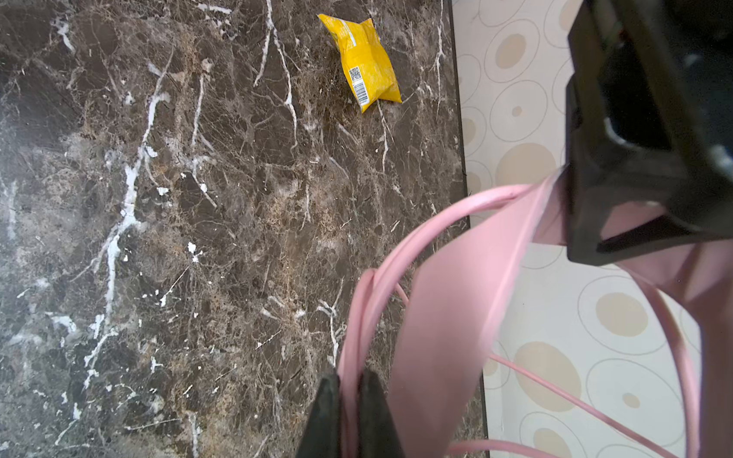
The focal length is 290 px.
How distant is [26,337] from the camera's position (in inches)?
9.01

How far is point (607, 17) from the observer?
0.305 feet

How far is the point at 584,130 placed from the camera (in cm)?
9.1

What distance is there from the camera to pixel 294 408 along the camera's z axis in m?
0.357

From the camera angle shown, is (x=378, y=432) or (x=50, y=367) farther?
(x=50, y=367)

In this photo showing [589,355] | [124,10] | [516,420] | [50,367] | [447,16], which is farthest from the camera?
[447,16]

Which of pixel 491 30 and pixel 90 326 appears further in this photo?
pixel 491 30

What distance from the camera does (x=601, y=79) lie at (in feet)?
0.290

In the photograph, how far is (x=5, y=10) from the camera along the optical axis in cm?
23.4

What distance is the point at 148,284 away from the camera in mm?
280

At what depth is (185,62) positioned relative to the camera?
0.316 metres

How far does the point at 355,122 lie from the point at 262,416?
0.392 m

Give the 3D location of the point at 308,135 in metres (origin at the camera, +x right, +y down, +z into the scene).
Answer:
(-0.082, -0.123, 0.402)

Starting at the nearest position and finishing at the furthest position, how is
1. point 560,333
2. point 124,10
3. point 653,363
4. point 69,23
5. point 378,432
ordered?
point 378,432
point 69,23
point 124,10
point 653,363
point 560,333

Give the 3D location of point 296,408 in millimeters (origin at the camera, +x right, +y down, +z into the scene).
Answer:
(-87, 206, 359)

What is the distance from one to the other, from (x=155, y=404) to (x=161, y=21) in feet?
1.240

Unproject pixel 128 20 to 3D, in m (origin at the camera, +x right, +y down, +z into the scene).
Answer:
(-0.251, -0.206, 0.288)

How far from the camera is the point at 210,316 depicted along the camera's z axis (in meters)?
0.311

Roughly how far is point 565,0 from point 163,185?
2.175 feet

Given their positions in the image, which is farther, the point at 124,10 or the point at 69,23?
the point at 124,10

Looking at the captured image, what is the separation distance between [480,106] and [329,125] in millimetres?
364

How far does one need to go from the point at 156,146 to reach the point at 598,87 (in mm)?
357

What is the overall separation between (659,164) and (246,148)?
36.0 cm
